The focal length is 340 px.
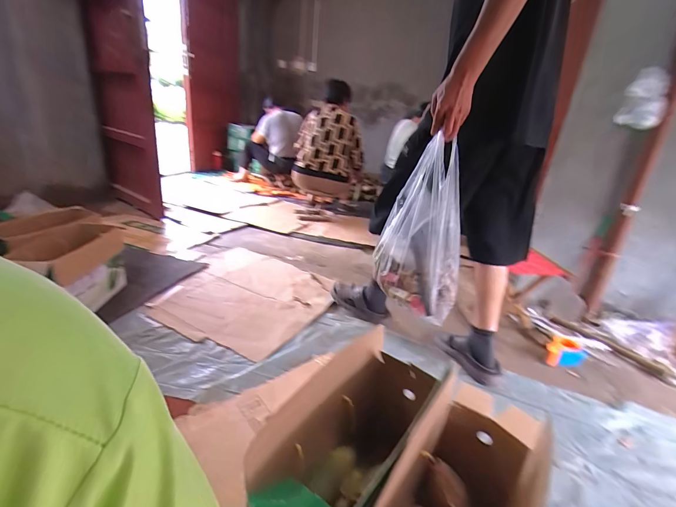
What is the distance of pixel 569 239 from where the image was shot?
1.49m

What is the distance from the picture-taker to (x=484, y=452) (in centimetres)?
61.0

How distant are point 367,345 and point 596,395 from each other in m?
0.98

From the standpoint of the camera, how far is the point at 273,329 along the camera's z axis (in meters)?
1.27

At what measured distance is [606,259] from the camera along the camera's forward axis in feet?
4.59

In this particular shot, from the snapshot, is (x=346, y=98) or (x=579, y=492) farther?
(x=346, y=98)

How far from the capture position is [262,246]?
81.79 inches

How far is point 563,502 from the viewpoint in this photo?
2.445ft

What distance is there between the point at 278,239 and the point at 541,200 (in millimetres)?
1552

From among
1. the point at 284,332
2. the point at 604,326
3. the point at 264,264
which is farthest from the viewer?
the point at 264,264

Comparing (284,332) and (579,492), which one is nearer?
(579,492)

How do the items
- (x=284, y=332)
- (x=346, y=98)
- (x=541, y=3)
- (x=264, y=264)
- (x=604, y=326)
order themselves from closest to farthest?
(x=541, y=3) < (x=284, y=332) < (x=604, y=326) < (x=264, y=264) < (x=346, y=98)

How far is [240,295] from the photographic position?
1.46 m

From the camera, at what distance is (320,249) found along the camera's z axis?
222.1cm

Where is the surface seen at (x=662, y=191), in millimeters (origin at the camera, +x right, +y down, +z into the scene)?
(1292, -247, 1340)

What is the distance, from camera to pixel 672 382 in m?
1.17

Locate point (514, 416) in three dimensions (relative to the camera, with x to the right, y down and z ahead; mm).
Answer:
(320, 295, 611)

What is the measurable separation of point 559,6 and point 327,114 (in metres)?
2.09

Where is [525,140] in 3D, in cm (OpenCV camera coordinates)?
(49.8, -30.1, 89.5)

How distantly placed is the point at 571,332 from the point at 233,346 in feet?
4.59

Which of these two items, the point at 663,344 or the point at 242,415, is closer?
the point at 242,415

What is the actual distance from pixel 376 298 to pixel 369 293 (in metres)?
0.03

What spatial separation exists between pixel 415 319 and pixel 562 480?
2.203 feet
